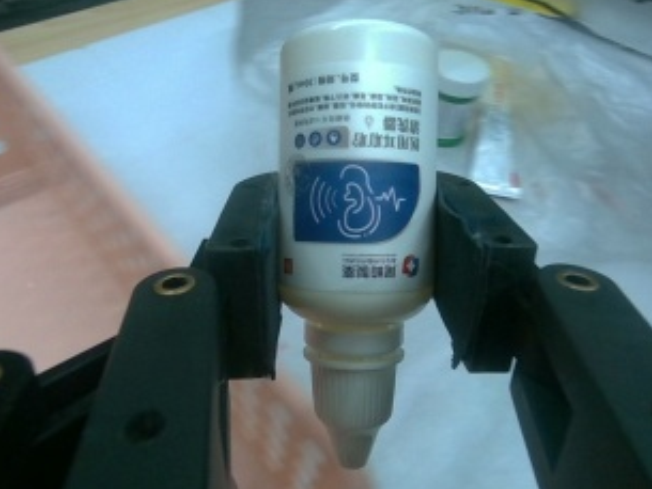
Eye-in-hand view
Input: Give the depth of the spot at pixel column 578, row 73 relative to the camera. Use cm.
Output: About 40.8 centimetres.
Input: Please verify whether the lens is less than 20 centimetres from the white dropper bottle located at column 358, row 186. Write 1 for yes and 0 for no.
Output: 1
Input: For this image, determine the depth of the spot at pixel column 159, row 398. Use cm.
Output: About 5.4 centimetres.
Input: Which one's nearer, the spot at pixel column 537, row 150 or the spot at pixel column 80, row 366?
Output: The spot at pixel column 80, row 366.
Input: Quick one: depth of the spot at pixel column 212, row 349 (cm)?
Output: About 6.1 centimetres.
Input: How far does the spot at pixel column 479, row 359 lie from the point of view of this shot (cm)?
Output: About 8.4 centimetres.
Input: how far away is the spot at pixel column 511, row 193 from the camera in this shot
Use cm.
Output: About 30.6 centimetres.
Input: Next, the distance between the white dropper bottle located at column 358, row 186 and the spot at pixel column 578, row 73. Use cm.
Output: About 41.0 centimetres.
